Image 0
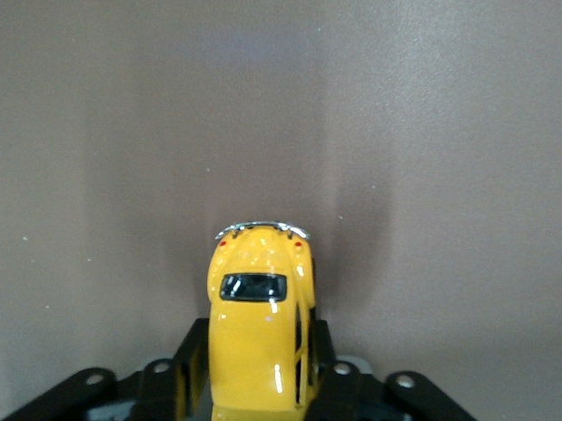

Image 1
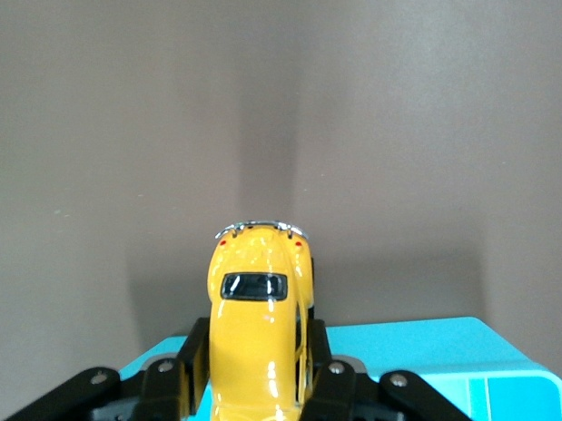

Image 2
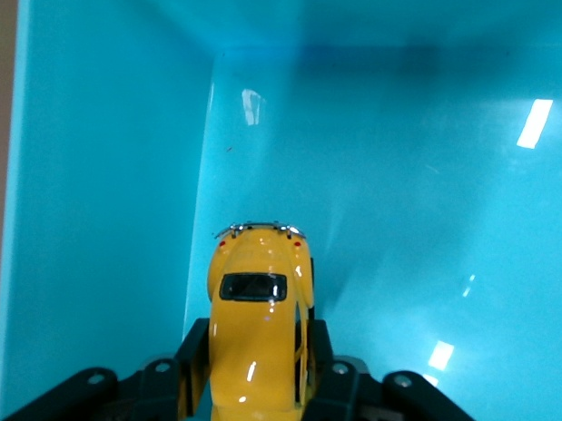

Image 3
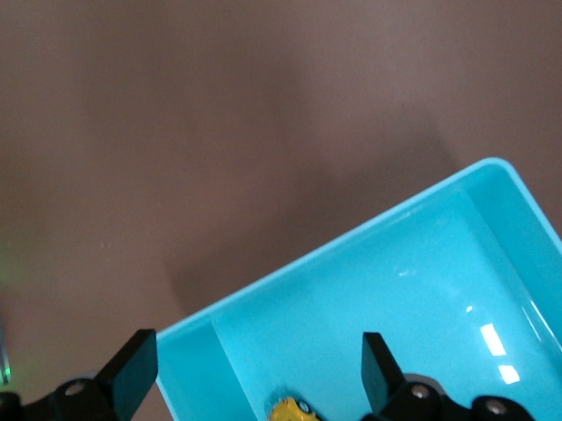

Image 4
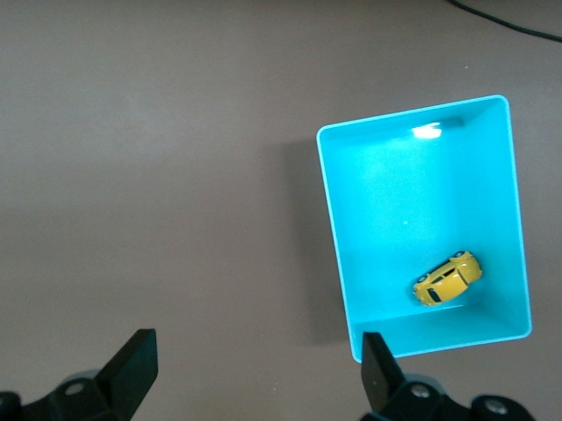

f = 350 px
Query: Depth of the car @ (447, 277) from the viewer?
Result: 51.6 cm
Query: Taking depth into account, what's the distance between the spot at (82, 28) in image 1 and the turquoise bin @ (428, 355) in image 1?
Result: 38.9 cm
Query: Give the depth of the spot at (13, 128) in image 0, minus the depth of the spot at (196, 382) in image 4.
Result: -41.5 cm
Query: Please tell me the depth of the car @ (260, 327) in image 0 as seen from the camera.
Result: 13.1 cm
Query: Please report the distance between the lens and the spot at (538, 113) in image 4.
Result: 52.1 cm
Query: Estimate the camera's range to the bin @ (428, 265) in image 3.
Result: 32.8 cm
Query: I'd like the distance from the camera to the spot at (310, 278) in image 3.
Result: 36.0 cm
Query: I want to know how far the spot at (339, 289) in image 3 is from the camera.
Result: 35.2 cm
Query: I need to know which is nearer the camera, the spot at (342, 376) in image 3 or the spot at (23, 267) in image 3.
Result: the spot at (342, 376) in image 3
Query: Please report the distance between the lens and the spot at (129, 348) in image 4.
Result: 13.1 cm
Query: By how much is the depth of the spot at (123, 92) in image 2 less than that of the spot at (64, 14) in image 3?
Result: 30.9 cm
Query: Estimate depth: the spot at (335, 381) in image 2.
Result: 10.8 cm
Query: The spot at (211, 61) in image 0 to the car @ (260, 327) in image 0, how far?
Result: 11.7 cm
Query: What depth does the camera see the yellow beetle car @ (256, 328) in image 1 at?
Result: 13.1 cm
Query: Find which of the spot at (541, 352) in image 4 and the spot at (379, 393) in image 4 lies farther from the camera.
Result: the spot at (541, 352) in image 4
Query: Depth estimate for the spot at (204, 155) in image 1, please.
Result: 30.6 cm
